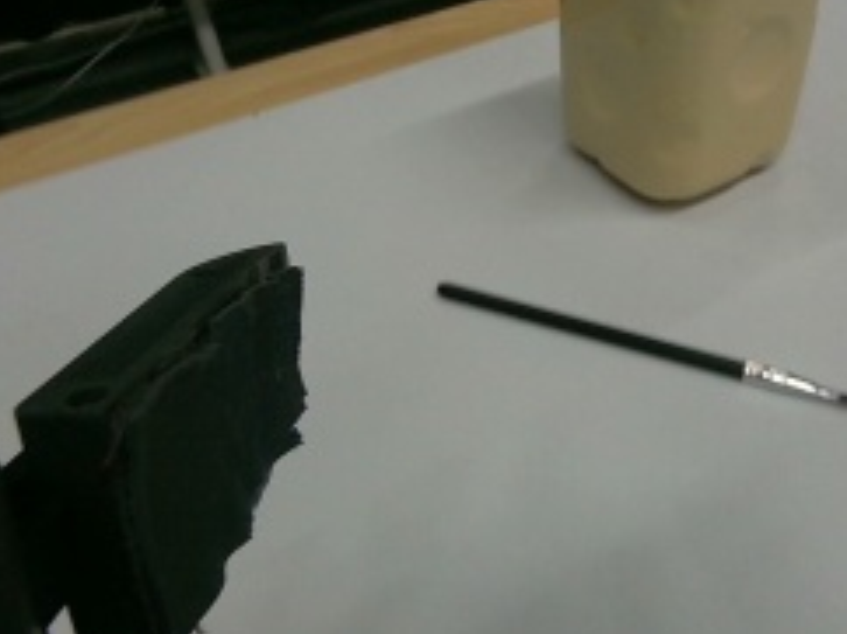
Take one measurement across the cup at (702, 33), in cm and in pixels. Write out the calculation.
Physical span: about 10.0 cm
Opposite edges: (561, 33), (813, 33)
Span in the image = 813 - 561 = 252 px
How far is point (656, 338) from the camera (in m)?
0.269
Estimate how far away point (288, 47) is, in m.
1.828
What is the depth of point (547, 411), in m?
0.247
